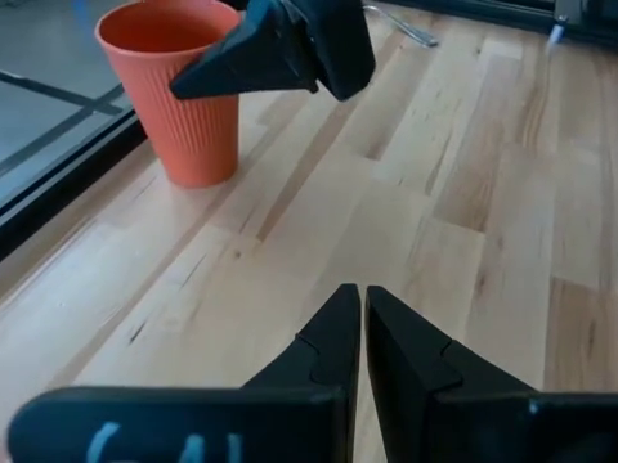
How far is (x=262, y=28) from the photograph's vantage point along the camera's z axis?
0.205 meters

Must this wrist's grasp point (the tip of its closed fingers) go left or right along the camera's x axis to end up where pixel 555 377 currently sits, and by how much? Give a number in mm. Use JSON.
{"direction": "right", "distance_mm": 119}

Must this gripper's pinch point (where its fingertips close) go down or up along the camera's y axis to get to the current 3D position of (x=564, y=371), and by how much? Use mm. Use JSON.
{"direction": "down", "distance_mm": 57}

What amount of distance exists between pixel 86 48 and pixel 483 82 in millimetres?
2649

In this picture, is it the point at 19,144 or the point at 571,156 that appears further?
the point at 19,144

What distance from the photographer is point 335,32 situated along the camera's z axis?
19.5cm

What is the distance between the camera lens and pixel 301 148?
1.156 feet

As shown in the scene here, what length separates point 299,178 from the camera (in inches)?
12.92

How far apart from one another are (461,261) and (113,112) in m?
2.091

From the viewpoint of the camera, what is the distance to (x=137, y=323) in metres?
0.243

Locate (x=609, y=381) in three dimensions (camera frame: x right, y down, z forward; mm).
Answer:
(164, 82, 216)

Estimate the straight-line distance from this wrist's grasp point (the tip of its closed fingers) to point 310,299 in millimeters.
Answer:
147

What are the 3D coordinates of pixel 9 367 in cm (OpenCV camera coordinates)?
(-15.8, 7.2, 22.6)

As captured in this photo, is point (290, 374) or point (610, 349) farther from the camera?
point (610, 349)

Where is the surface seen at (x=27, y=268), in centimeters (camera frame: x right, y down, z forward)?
(-17.6, 2.3, 26.9)

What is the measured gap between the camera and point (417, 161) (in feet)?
1.124

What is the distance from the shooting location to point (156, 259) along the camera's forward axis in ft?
0.899

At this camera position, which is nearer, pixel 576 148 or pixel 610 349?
pixel 610 349

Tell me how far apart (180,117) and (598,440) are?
0.860ft

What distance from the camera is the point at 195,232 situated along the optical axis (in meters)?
0.290

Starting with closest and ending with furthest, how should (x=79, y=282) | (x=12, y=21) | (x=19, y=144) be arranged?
(x=79, y=282), (x=19, y=144), (x=12, y=21)

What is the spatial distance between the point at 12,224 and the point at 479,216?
0.316 m

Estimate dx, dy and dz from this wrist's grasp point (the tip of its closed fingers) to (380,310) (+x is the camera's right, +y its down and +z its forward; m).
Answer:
(-0.001, -0.003, -0.021)

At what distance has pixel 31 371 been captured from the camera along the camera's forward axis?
0.224 meters

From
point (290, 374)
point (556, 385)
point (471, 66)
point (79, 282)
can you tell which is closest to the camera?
point (290, 374)

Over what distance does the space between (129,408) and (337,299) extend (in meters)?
0.064

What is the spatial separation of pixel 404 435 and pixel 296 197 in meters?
0.250
